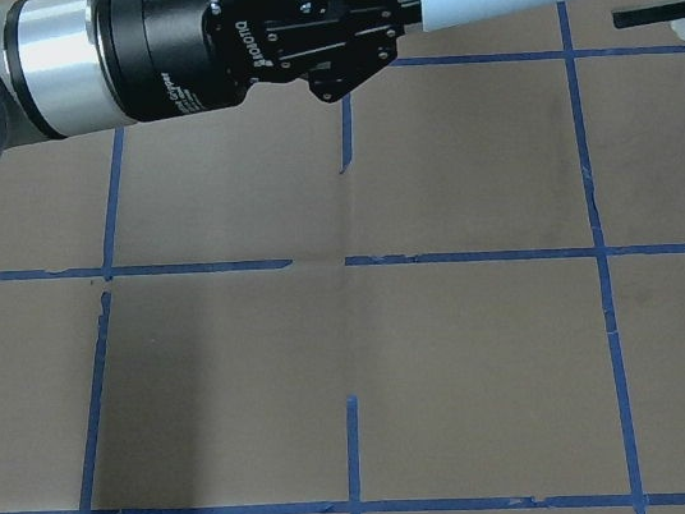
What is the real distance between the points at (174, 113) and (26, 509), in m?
0.481
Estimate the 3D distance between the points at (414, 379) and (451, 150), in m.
0.255
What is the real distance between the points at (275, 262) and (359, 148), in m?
0.155
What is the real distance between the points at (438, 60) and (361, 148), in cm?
14.0
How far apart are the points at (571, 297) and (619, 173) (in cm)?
14.7
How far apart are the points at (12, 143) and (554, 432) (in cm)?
53.6
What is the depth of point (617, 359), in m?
0.828
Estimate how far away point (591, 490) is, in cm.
77.8
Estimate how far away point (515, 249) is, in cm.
87.7
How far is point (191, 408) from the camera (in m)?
0.831
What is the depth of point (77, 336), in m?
0.868
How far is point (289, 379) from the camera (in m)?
0.836
